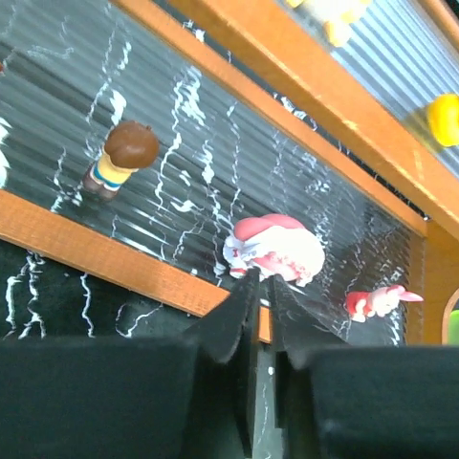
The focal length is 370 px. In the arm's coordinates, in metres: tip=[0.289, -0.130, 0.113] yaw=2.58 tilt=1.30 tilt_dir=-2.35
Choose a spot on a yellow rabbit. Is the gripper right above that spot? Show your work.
Yellow rabbit: pixel (336, 14)
Spot straight below the gripper: (172, 307)
Gap right in the image ≈ -0.014 m, after correcting for the viewing angle (in raw pixels, the point is right of the landing spot)
Gap up in the image ≈ 0.080 m
Image right, in the arm's axes = (cos(yaw), sin(yaw)) = (cos(2.58), sin(2.58)) = (-0.846, 0.533)
Image up, in the arm's axes = (-sin(yaw), cos(yaw)) = (-0.533, -0.846)
Move = gap right × image right + gap up × image up = -0.014 × (-0.846, 0.533) + 0.080 × (-0.533, -0.846) = (-0.031, -0.075) m
Goal = tip + move = (0.289, -0.130) + (-0.031, -0.075) = (0.258, -0.205) m
Length of the move = √((-0.031)² + (-0.075)²) = 0.081 m
Lined up (within 0.02 m)? 0.081 ≥ 0.02, so no
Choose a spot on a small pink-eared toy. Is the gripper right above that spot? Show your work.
Small pink-eared toy: pixel (362, 305)
Spot straight below the gripper: (172, 307)
Gap right in the image ≈ 0.146 m
Gap up in the image ≈ 0.014 m
Image right, in the arm's axes = (cos(yaw), sin(yaw)) = (cos(2.58), sin(2.58)) = (-0.846, 0.533)
Image up, in the arm's axes = (-sin(yaw), cos(yaw)) = (-0.533, -0.846)
Move = gap right × image right + gap up × image up = 0.146 × (-0.846, 0.533) + 0.014 × (-0.533, -0.846) = (-0.131, 0.066) m
Goal = tip + move = (0.289, -0.130) + (-0.131, 0.066) = (0.158, -0.064) m
Length of the move = √((-0.131)² + 0.066²) = 0.147 m
Lined up (within 0.02 m)? 0.147 ≥ 0.02, so no
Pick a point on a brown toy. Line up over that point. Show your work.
Brown toy: pixel (131, 147)
Spot straight below the gripper: (172, 307)
Gap right in the image ≈ -0.049 m
Gap up in the image ≈ 0.060 m
Image right, in the arm's axes = (cos(yaw), sin(yaw)) = (cos(2.58), sin(2.58)) = (-0.846, 0.533)
Image up, in the arm's axes = (-sin(yaw), cos(yaw)) = (-0.533, -0.846)
Move = gap right × image right + gap up × image up = -0.049 × (-0.846, 0.533) + 0.060 × (-0.533, -0.846) = (0.009, -0.077) m
Goal = tip + move = (0.289, -0.130) + (0.009, -0.077) = (0.298, -0.207) m
Length of the move = √(0.009² + (-0.077)²) = 0.078 m
Lined up before moving (within 0.02 m)? 0.078 ≥ 0.02, so no
